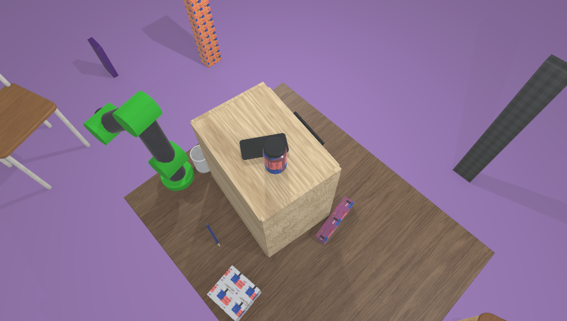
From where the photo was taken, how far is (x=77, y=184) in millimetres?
2444

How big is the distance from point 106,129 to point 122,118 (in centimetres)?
17.4

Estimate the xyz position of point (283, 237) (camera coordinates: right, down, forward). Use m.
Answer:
(0.001, 0.263, 1.221)

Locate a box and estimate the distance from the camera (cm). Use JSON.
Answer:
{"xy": [234, 293], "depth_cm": 118.4}

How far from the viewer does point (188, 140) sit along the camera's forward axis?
2.609m

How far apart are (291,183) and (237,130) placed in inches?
9.98

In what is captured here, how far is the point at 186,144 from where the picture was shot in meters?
2.589

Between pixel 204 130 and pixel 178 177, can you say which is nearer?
pixel 204 130

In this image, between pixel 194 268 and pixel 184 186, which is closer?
pixel 194 268

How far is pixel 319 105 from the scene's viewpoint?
9.020 feet

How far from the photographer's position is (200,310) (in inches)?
80.08

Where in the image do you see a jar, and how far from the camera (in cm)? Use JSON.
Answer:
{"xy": [275, 155], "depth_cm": 95.5}

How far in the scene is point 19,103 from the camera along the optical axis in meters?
2.210

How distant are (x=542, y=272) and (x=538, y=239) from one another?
0.203 meters

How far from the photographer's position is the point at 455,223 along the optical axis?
53.55 inches

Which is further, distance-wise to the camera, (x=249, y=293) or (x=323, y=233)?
(x=323, y=233)

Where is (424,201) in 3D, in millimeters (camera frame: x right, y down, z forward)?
(559, 162, 1407)

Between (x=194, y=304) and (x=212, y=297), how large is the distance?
990mm

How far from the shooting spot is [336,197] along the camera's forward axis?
1.421 metres
